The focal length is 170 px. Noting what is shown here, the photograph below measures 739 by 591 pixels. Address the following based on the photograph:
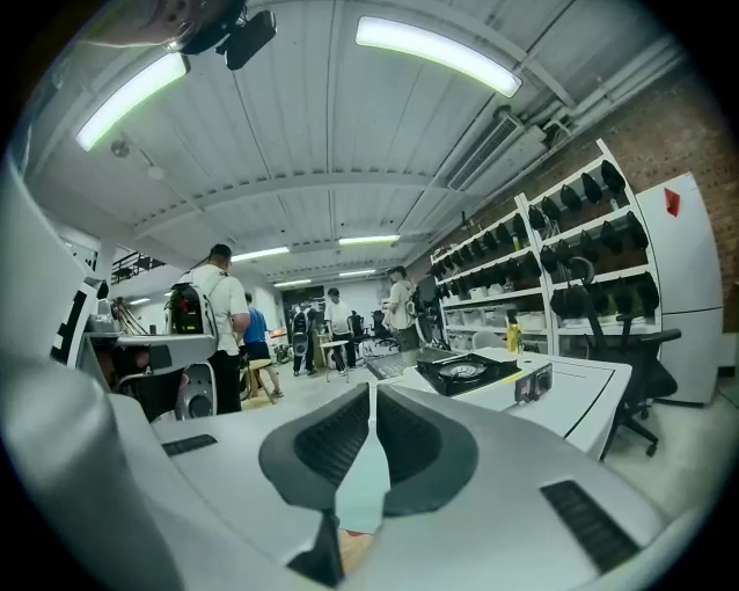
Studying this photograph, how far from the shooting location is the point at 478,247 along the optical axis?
6.884 ft

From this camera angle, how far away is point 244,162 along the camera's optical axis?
1500 mm

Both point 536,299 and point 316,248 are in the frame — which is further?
point 316,248

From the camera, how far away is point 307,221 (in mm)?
3111

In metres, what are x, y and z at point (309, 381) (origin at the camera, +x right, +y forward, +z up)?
(-1.143, 3.059, -1.642)

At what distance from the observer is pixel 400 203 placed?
295.9 cm

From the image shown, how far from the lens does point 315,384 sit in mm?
2886

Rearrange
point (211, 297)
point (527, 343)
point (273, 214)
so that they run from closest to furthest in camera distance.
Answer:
point (211, 297) → point (527, 343) → point (273, 214)

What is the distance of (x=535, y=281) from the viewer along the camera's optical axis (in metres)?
1.698

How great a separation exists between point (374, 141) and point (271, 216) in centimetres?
205.4

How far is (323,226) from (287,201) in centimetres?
103.4

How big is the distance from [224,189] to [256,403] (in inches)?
107.74

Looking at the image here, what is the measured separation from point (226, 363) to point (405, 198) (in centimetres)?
328.5

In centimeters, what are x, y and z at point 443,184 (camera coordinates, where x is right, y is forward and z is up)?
(111.1, 230.2, 169.4)

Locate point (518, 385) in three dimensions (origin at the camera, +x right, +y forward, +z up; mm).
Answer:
(324, 286, -196)

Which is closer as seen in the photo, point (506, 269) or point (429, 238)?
point (506, 269)

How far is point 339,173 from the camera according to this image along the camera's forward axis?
204.3cm

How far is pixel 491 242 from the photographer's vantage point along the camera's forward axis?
1.859 m

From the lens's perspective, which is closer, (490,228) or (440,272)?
(490,228)

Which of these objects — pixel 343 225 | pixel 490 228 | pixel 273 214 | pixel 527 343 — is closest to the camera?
pixel 527 343

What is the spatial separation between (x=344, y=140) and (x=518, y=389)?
2.384 metres

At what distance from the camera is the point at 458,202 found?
118.10 inches

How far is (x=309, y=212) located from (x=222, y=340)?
2.558 metres
